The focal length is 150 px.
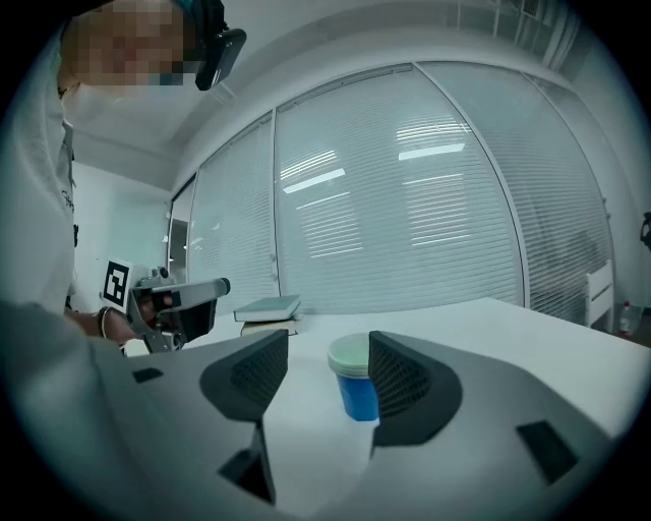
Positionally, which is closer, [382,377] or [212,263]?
[382,377]

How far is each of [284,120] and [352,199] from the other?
0.867 metres

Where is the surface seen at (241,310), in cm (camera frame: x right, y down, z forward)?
(-24.9, 16.7, 41.1)

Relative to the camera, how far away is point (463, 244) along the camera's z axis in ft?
1.524

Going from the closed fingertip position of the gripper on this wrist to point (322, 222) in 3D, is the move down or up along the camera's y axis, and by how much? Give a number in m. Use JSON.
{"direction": "up", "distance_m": 0.203}

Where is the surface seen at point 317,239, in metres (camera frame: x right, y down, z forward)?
(-0.031, -0.071, 0.693)

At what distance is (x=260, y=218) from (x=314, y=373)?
0.807 metres

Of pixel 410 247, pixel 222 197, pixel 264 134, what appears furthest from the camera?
pixel 222 197

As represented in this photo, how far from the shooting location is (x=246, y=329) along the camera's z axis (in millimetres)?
378

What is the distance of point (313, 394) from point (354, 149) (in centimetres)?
89.1

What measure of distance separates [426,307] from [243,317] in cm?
63.2

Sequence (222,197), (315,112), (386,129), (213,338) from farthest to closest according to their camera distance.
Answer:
(222,197), (315,112), (386,129), (213,338)

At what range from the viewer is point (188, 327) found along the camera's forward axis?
0.180 metres

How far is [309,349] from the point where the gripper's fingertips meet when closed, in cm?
28.8

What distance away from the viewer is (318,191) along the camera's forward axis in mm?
713

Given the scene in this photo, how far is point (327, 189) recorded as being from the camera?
69.8cm

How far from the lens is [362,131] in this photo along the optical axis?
2.138 feet

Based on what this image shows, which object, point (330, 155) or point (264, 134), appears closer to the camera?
point (330, 155)

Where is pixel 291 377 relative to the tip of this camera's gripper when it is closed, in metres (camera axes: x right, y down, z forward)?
(-0.054, 0.168, 0.126)

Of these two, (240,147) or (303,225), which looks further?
(240,147)

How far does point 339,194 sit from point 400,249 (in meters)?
0.360

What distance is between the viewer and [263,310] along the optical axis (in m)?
0.412

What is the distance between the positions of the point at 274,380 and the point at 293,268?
652 mm

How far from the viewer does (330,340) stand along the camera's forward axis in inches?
14.85

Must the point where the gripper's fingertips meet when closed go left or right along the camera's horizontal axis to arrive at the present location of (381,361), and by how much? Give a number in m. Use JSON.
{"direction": "right", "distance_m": 0.045}

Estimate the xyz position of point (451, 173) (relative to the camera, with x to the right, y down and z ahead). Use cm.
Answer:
(52.9, -34.2, 48.8)

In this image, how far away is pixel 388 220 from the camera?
23.03 inches
